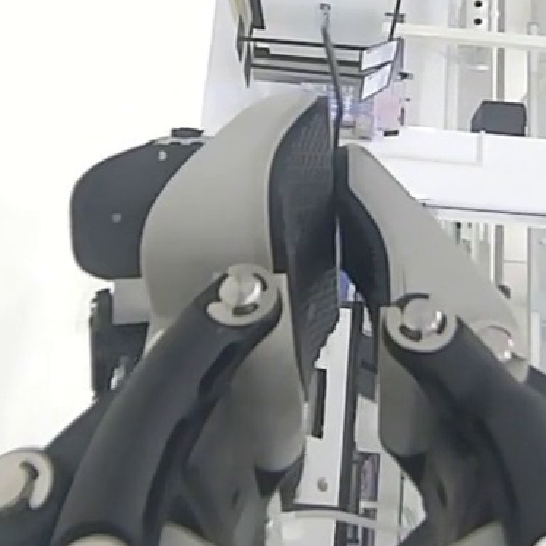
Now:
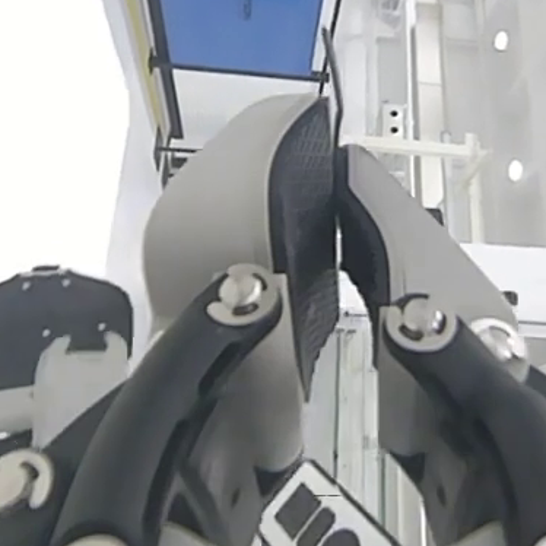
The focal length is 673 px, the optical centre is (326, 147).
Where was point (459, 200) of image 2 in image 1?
[544, 95]
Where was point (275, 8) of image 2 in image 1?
out of view
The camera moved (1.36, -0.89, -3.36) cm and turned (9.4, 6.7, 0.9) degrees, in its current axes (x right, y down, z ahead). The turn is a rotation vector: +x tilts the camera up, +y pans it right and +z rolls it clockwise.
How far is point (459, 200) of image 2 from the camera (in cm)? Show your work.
Same point in image 1: (544, 95)
Lens distortion: small
Corrected for the turn = (544, 95) rotated by (-9.4, -6.7, -0.9) degrees = (460, 203)
Disparity in y = 203 - 200 = 3 px, too small to triangulate
Estimated depth ≈ 520.1 cm
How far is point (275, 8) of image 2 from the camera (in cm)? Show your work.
Same point in image 1: out of view, so can't triangulate
Estimated depth ≈ 299.2 cm
